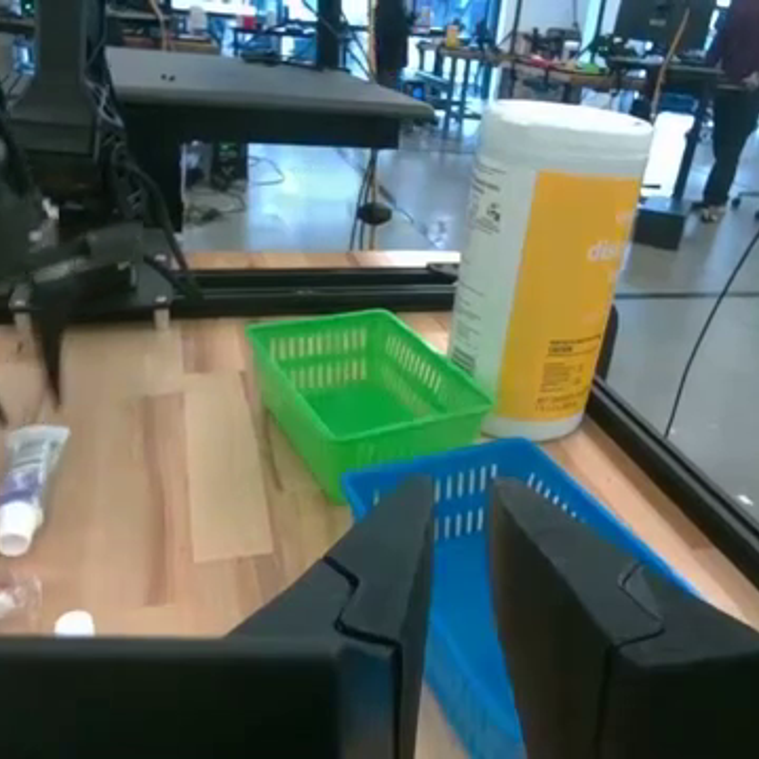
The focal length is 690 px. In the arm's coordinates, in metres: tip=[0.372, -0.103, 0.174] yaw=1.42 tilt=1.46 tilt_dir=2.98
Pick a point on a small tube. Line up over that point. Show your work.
Small tube: at (36, 443)
Going straight down, the gripper lands: below the image
Gap right in the image ≈ -0.213 m
Gap up in the image ≈ 0.253 m
Image right, in the arm's axes = (cos(yaw), sin(yaw)) = (cos(1.42), sin(1.42)) = (0.150, 0.989)
Image up, in the arm's axes = (-sin(yaw), cos(yaw)) = (-0.989, 0.150)
Move = gap right · image right + gap up · image up = -0.213 · (0.150, 0.989) + 0.253 · (-0.989, 0.150) = (-0.282, -0.173) m
Target = tip + move = (0.372, -0.103) + (-0.282, -0.173) = (0.090, -0.276) m
Distance to move = √((-0.282)² + (-0.173)²) = 0.331 m
Lined up to begin with (within 0.02 m)? 0.331 ≥ 0.02, so no
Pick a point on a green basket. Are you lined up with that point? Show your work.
Green basket: at (367, 399)
Going straight down, the gripper lands: below the image
Gap right in the image ≈ -0.023 m
Gap up in the image ≈ 0.359 m
Image right, in the arm's axes = (cos(yaw), sin(yaw)) = (cos(1.42), sin(1.42)) = (0.150, 0.989)
Image up, in the arm's axes = (-sin(yaw), cos(yaw)) = (-0.989, 0.150)
Move = gap right · image right + gap up · image up = -0.023 · (0.150, 0.989) + 0.359 · (-0.989, 0.150) = (-0.359, 0.031) m
Target = tip + move = (0.372, -0.103) + (-0.359, 0.031) = (0.013, -0.072) m
Distance to move = √((-0.359)² + 0.031²) = 0.360 m
Lined up (within 0.02 m)? 0.360 ≥ 0.02, so no
